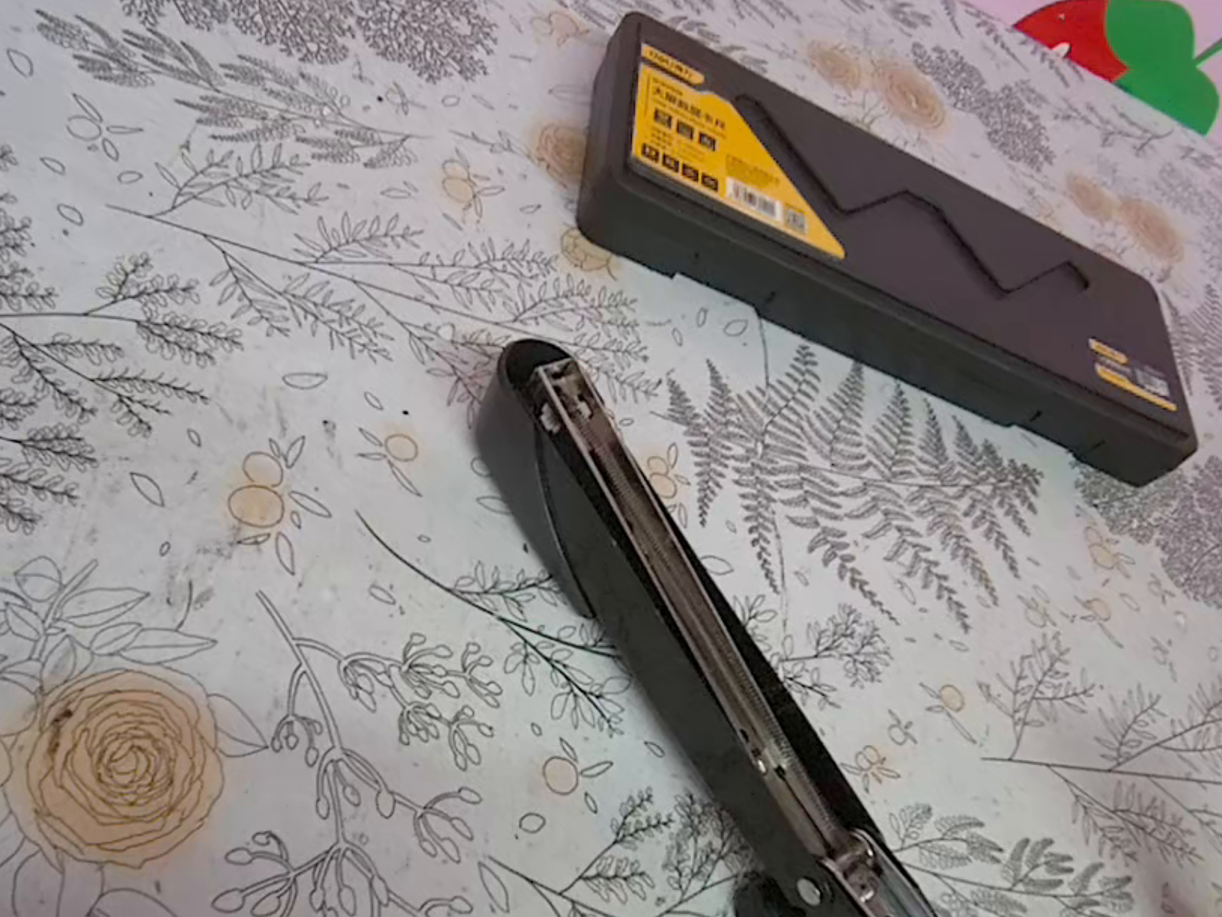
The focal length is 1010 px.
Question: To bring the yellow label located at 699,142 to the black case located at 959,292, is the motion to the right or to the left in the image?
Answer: Right

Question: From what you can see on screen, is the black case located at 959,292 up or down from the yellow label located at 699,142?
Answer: Down

